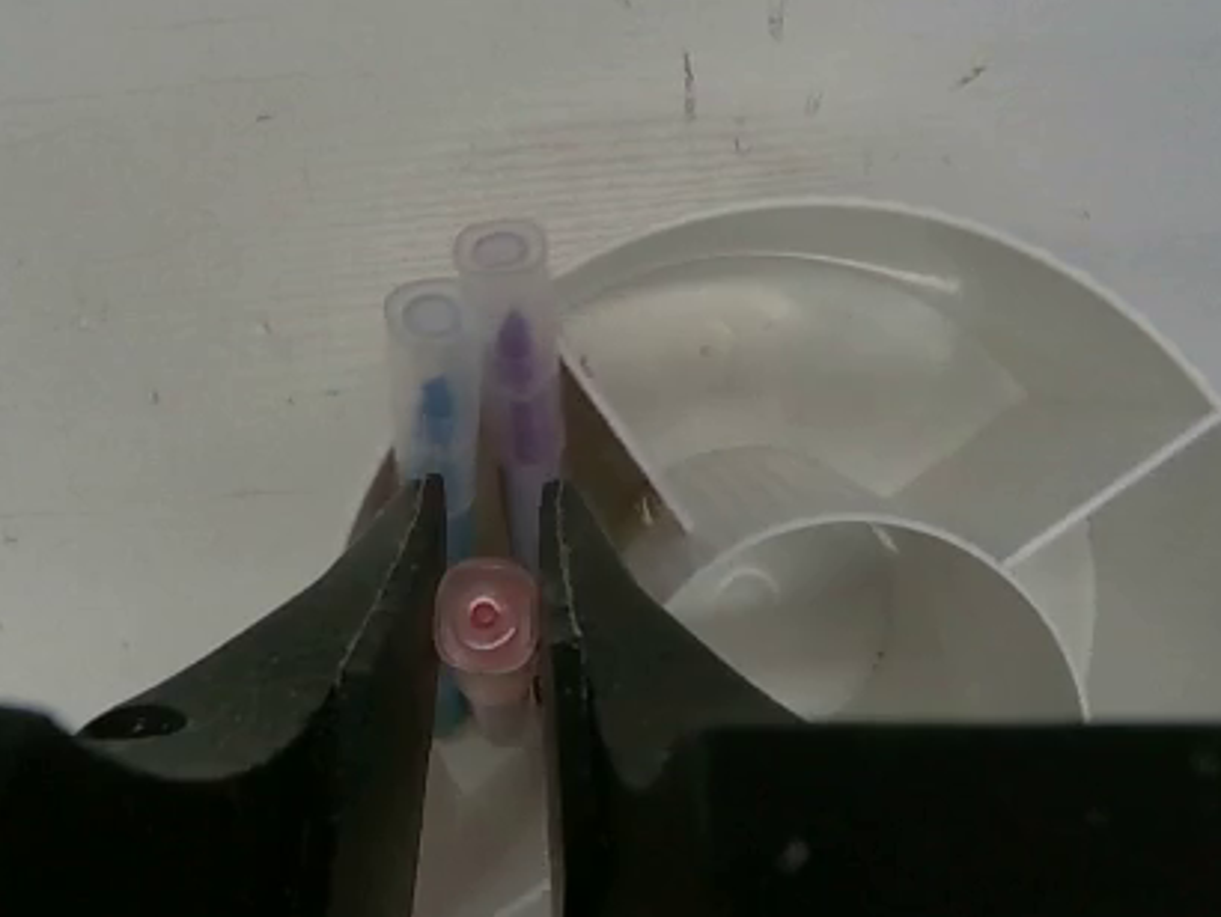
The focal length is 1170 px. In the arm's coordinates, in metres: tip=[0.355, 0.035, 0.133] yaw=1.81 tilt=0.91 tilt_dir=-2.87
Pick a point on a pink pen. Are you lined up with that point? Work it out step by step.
Pink pen: at (486, 620)
Where the gripper would land if lowered straight down: (502, 504)
Offset right in the image ≈ 0.000 m
Offset up in the image ≈ -0.011 m
Image right, in the arm's axes = (cos(yaw), sin(yaw)) = (cos(1.81), sin(1.81)) = (-0.237, 0.972)
Image up, in the arm's axes = (-sin(yaw), cos(yaw)) = (-0.972, -0.237)
Move = offset right × image right + offset up × image up = 0.000 × (-0.237, 0.972) + (-0.011) × (-0.972, -0.237) = (0.011, 0.003) m
Goal = tip + move = (0.355, 0.035) + (0.011, 0.003) = (0.366, 0.038) m
Length of the move = √(0.011² + 0.003²) = 0.011 m
Lined up (within 0.02 m)? 0.011 < 0.02, so yes
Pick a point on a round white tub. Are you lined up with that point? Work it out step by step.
Round white tub: at (1139, 400)
Where the gripper would land if lowered straight down: (502, 504)
Offset right in the image ≈ 0.099 m
Offset up in the image ≈ 0.015 m
Image right, in the arm's axes = (cos(yaw), sin(yaw)) = (cos(1.81), sin(1.81)) = (-0.237, 0.972)
Image up, in the arm's axes = (-sin(yaw), cos(yaw)) = (-0.972, -0.237)
Move = offset right × image right + offset up × image up = 0.099 × (-0.237, 0.972) + 0.015 × (-0.972, -0.237) = (-0.038, 0.093) m
Goal = tip + move = (0.355, 0.035) + (-0.038, 0.093) = (0.317, 0.128) m
Length of the move = √((-0.038)² + 0.093²) = 0.100 m
Lined up (within 0.02 m)? 0.100 ≥ 0.02, so no
